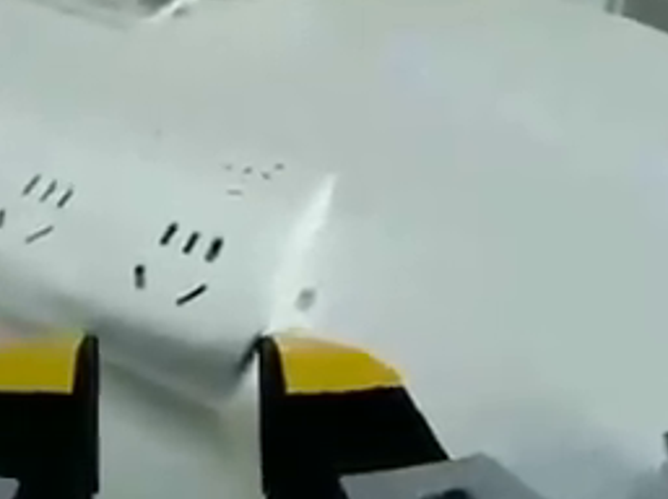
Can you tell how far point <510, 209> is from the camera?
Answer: 23.5 cm
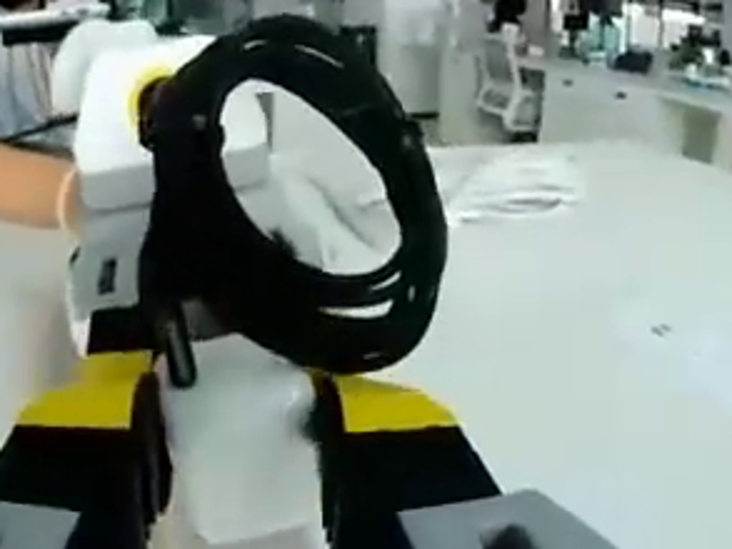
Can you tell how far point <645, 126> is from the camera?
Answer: 222.4 cm
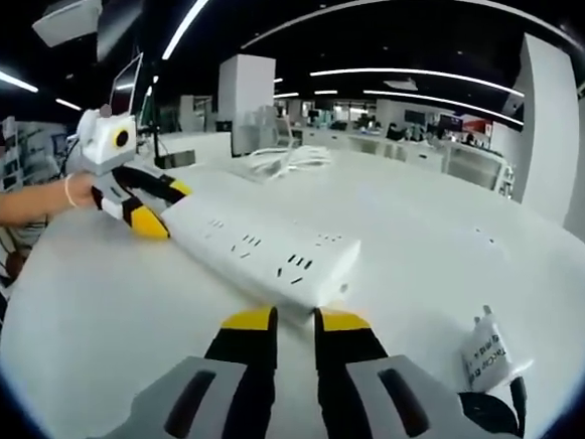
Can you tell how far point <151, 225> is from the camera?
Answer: 20.4 cm
